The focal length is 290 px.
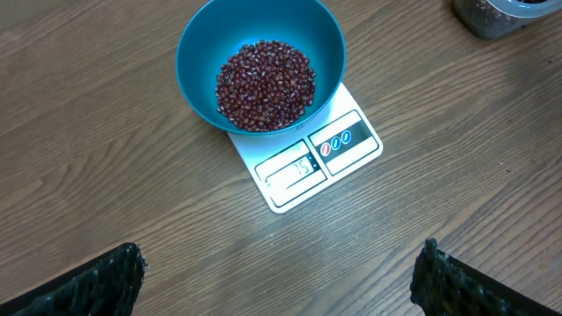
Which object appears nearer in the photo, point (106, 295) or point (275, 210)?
point (106, 295)

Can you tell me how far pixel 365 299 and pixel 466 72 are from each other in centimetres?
31.1

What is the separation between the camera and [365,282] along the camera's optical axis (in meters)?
0.316

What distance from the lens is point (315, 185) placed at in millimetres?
331

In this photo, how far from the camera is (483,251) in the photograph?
316 mm

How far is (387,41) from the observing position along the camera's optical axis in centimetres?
38.9

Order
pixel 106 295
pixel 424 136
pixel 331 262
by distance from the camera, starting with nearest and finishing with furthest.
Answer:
pixel 106 295 < pixel 331 262 < pixel 424 136

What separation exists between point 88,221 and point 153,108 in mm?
164

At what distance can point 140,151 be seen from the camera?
0.373m

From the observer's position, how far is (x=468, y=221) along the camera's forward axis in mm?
324

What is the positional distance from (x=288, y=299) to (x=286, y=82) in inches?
9.54

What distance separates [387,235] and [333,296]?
0.092 m

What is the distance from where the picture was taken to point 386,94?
36.9cm

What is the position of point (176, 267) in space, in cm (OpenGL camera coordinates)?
(-12.2, -12.7, -33.3)

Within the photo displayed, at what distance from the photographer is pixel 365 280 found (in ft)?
1.038

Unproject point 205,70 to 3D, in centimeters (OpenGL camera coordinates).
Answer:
(-8.7, 10.0, -32.8)

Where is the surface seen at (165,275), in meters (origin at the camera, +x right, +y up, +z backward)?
(-0.134, -0.137, -0.331)

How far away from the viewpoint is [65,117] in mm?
393

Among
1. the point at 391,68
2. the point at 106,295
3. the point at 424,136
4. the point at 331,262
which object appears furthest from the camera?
the point at 391,68

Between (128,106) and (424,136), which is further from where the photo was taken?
(128,106)

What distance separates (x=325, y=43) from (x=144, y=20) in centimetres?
28.6

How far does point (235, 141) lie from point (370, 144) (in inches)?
6.32

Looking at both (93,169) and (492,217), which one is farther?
(93,169)
